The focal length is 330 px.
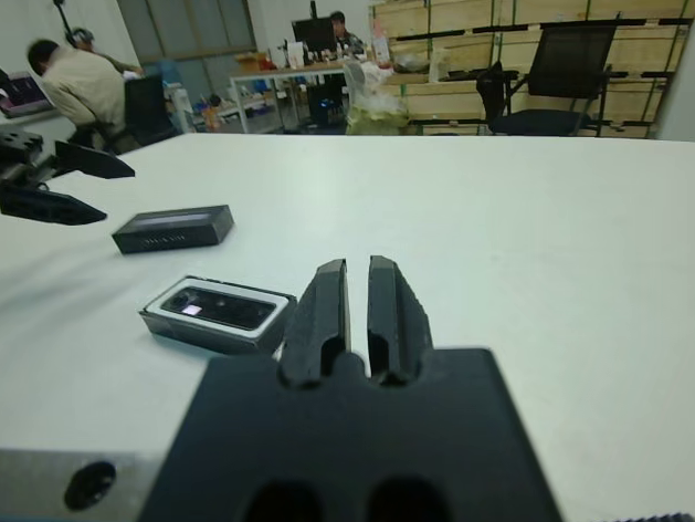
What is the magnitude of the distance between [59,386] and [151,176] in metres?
0.50

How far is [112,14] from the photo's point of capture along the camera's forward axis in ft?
11.37

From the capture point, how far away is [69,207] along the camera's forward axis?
1.009 feet

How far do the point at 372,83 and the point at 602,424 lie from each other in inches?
104.58

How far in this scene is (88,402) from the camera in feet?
0.67

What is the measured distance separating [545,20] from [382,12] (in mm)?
1206

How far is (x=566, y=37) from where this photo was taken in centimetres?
183.9

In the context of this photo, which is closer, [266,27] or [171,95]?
[171,95]

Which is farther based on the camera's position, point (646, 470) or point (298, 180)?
point (298, 180)

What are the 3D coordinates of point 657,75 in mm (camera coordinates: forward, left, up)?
(1838, -1803, 1079)

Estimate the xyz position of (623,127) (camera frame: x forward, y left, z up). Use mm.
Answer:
(2021, -1734, 838)

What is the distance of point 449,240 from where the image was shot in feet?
1.04

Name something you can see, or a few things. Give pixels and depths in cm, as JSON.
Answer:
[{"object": "box", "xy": [214, 311], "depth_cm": 23.4}]

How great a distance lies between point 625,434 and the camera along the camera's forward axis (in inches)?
5.86

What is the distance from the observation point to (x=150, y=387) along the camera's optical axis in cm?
20.8

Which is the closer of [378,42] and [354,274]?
[354,274]

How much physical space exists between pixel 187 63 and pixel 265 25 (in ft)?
3.65

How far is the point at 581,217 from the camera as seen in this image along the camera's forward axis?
12.78 inches
